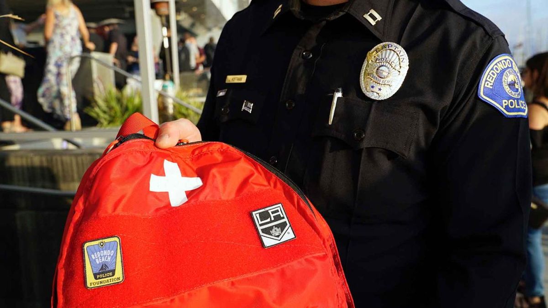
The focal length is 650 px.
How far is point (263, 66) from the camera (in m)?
0.952
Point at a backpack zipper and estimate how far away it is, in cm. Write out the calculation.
Position in the image: (247, 154)
Opposite edges: (121, 138), (315, 213)
Span in pixels = sqrt((315 - 121)^2 + (213 - 138)^2) = 208 px
True span ≈ 25.7 cm
Distance = focal length * true span / span in pixels = 650 * 25.7 / 208 = 80.3 cm
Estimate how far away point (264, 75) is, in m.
0.945
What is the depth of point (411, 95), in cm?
81.6
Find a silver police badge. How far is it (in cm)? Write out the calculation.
Position in the image: (383, 70)
Opposite edges: (370, 97), (397, 44)
Span in pixels = sqrt((397 - 370)^2 + (97 - 44)^2) = 59 px
True span ≈ 7.7 cm
Distance = focal length * true span / span in pixels = 650 * 7.7 / 59 = 84.8 cm
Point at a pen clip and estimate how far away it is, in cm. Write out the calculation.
Position in the image: (334, 103)
Opposite edges: (329, 124), (339, 87)
Span in pixels = sqrt((339 - 329)^2 + (124 - 87)^2) = 38 px
True span ≈ 5.0 cm
Distance = focal length * true span / span in pixels = 650 * 5.0 / 38 = 85.5 cm
